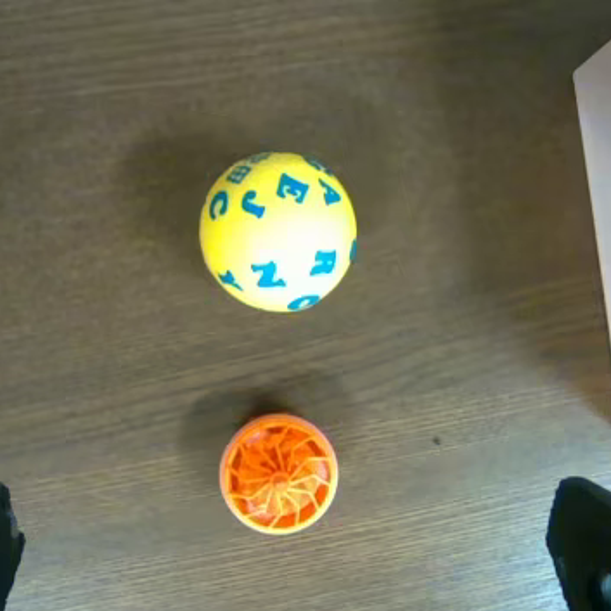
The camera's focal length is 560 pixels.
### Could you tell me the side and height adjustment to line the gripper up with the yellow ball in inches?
0.2 inches to the left; 0.4 inches up

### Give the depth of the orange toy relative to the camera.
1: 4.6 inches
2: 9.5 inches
2

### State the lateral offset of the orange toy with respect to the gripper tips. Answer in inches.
0.2 inches to the left

